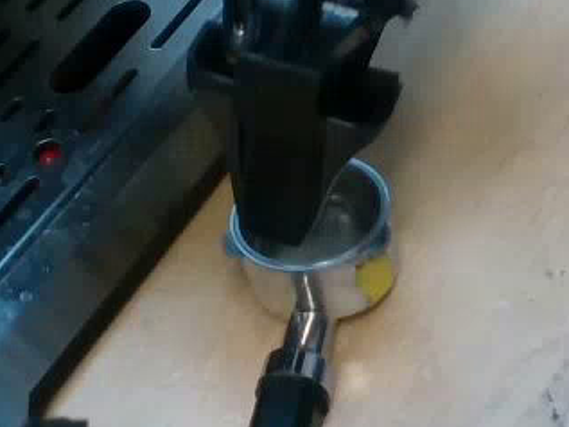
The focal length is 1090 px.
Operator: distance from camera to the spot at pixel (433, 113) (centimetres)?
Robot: Its depth is about 47.2 centimetres.
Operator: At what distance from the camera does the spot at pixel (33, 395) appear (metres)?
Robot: I'd estimate 0.396 metres.
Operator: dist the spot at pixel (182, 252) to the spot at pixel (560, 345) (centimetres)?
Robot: It comes to 15.6 centimetres.
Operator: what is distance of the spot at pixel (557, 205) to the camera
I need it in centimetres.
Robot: I'd say 42.9 centimetres.
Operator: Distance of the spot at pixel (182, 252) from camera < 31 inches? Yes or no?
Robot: Yes.
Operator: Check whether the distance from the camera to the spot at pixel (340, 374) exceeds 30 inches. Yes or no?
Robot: No.
